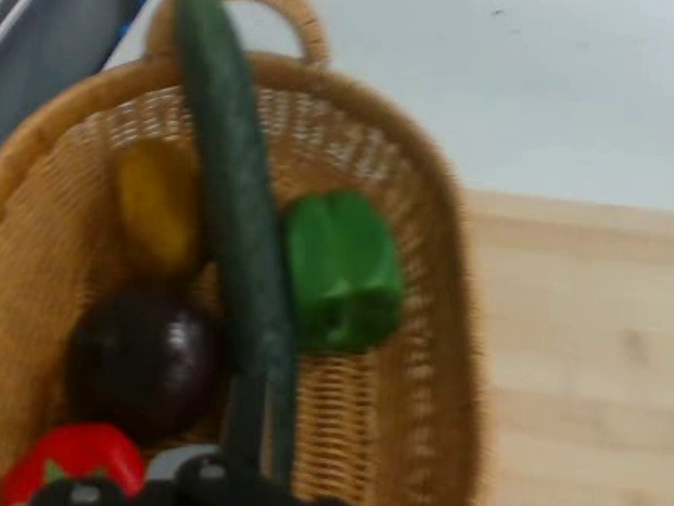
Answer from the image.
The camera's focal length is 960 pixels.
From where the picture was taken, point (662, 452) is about 52.5 cm away.
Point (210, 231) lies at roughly 49.4 cm from the camera.
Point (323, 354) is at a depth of 53.0 cm.
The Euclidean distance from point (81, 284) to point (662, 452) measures 33.3 cm.
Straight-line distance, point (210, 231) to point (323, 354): 9.5 cm.
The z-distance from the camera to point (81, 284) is 54.9 cm.
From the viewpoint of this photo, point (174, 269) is 51.3 cm away.
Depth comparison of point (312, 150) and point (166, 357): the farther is point (312, 150).
